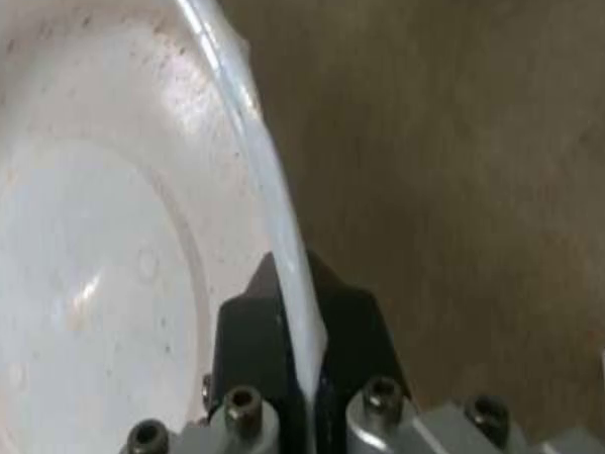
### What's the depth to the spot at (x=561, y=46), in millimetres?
Estimated at 806mm.

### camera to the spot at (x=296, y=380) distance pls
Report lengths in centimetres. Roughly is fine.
Somewhere near 10cm.

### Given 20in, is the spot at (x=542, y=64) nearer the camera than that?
No.

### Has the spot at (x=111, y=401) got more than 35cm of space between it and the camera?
No.

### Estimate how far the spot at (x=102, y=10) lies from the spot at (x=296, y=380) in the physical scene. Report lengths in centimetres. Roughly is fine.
That's roughly 13cm.

